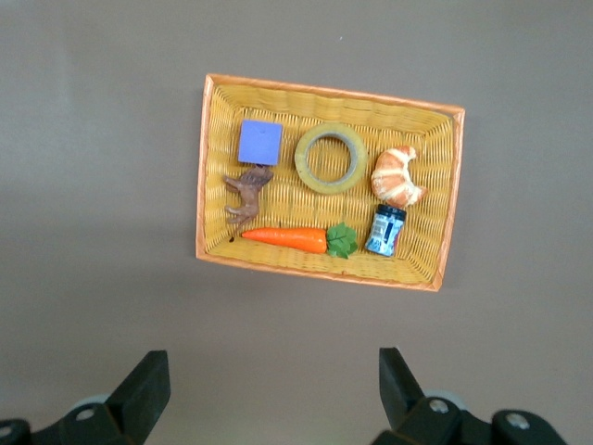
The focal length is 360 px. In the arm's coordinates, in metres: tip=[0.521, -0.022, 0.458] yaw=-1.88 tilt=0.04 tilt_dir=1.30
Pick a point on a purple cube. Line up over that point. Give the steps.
Purple cube: pixel (260, 138)
Where the gripper would land: (298, 229)
Offset right in the image: about -0.054 m
Offset up in the image: about 0.141 m
Image right, in the arm's axes = (cos(yaw), sin(yaw)) = (cos(-1.88), sin(-1.88)) = (-0.304, -0.953)
Image up, in the arm's axes = (-sin(yaw), cos(yaw)) = (0.953, -0.304)
Move = offset right * image right + offset up * image up = -0.054 * (-0.304, -0.953) + 0.141 * (0.953, -0.304) = (0.151, 0.009) m
Goal = tip + move = (0.521, -0.022) + (0.151, 0.009) = (0.672, -0.013) m
Length of the move = sqrt(0.151^2 + 0.009^2) = 0.151 m
Lined up before moving (within 0.02 m)? 0.151 >= 0.02, so no
